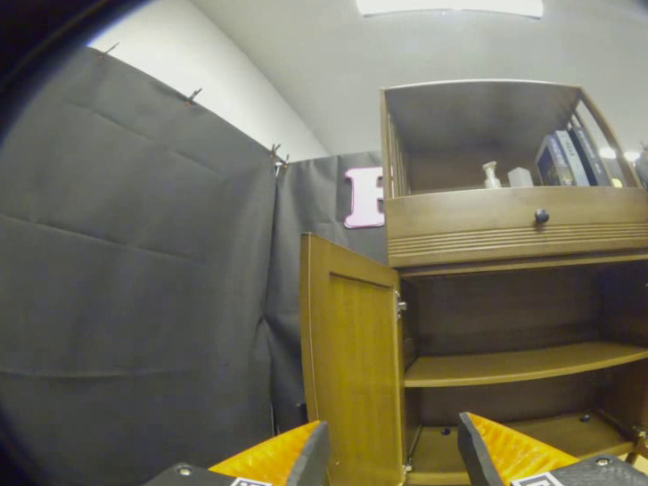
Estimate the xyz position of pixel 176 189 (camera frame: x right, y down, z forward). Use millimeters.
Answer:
(-587, -248, 997)

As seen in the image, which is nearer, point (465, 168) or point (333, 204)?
point (465, 168)

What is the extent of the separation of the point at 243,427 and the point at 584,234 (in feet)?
4.03

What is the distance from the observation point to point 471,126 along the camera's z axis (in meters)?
0.78

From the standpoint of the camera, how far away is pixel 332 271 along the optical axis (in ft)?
0.99

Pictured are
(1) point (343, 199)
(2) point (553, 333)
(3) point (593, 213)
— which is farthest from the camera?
(1) point (343, 199)

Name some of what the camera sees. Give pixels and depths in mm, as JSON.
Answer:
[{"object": "shoe cabinet", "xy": [524, 229], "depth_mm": 411}]

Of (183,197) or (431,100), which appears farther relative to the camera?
(183,197)

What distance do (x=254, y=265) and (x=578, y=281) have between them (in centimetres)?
120.0

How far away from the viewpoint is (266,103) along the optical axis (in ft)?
7.81

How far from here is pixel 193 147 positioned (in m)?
1.11

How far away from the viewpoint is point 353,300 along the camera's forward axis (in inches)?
13.25

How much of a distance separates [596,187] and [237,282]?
1.19 meters

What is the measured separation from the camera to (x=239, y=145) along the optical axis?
4.506ft

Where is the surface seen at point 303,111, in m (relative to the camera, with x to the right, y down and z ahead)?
(-0.310, -1.685, 2.942)

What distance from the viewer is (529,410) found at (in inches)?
20.99

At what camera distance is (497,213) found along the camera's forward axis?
444 mm

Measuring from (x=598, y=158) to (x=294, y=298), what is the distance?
124.8 cm
